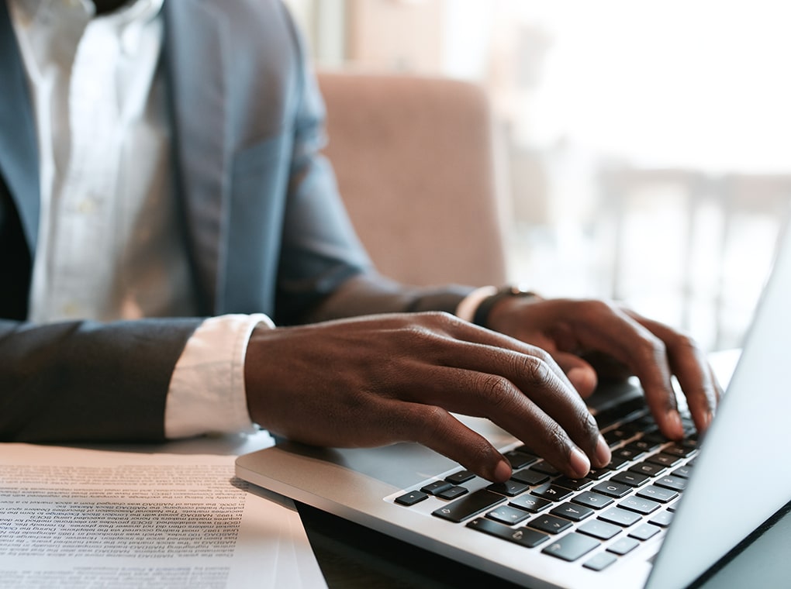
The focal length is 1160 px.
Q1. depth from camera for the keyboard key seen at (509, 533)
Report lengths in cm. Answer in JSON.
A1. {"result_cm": 51.6}

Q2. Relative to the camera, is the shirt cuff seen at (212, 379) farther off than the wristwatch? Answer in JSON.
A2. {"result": false}

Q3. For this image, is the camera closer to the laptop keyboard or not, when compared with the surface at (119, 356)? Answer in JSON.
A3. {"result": true}

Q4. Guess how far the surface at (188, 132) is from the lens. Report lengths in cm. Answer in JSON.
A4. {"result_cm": 98.3}

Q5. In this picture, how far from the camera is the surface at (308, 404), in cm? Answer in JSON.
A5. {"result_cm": 62.4}

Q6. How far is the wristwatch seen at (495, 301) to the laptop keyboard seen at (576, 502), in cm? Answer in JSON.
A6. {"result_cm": 33.4}

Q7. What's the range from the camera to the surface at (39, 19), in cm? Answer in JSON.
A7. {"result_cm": 92.4}

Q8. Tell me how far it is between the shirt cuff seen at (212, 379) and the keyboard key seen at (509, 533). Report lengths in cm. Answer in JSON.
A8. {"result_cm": 22.2}

